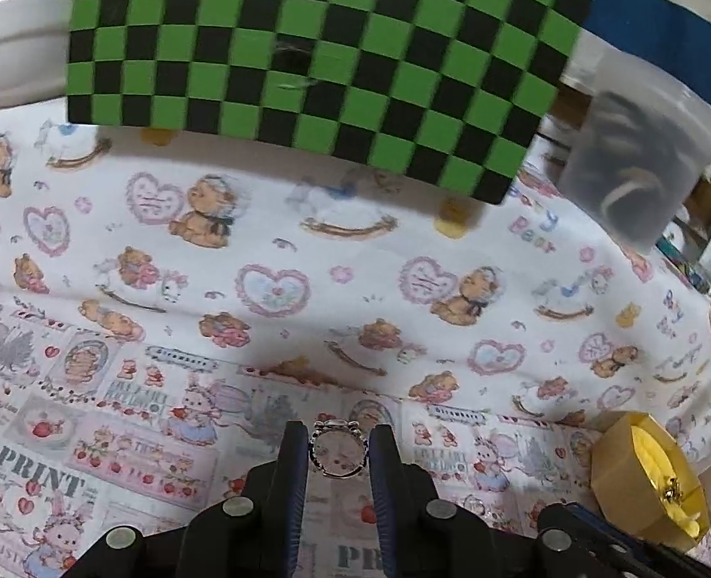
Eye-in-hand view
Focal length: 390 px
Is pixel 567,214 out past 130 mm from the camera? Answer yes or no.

yes

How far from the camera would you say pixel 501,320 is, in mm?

~197 mm

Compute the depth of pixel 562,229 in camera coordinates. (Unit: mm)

~165 mm

